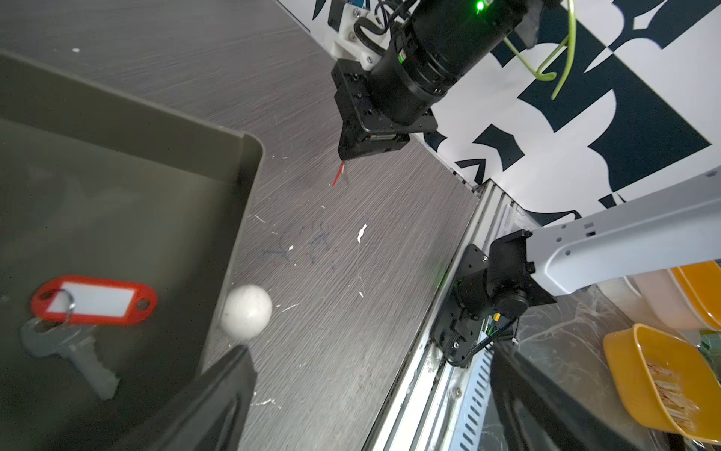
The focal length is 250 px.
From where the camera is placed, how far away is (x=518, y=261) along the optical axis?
31.0 cm

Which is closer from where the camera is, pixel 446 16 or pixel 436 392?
pixel 446 16

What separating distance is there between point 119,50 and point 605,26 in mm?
740

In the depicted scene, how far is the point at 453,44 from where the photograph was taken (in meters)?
0.163

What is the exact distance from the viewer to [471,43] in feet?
0.526

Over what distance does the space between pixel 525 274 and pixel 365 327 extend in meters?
0.209

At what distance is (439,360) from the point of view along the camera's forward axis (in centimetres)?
36.5

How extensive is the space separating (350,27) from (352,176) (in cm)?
24.0

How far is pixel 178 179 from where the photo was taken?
185mm

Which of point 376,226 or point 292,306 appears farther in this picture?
point 376,226

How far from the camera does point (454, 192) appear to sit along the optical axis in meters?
0.559

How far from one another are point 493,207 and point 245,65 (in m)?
0.589

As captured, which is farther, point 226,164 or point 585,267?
point 585,267

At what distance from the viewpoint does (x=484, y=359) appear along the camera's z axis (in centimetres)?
39.4

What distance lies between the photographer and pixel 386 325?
14.06 inches

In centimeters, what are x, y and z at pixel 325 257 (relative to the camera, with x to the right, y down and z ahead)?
(-6.0, 5.4, 36.3)

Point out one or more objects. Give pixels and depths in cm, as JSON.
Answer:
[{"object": "red tag", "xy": [93, 300], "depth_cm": 13.5}, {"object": "white ball", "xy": [246, 310], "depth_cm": 13.9}]

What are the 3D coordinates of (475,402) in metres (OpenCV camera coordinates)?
(0.152, 0.245, 0.355)
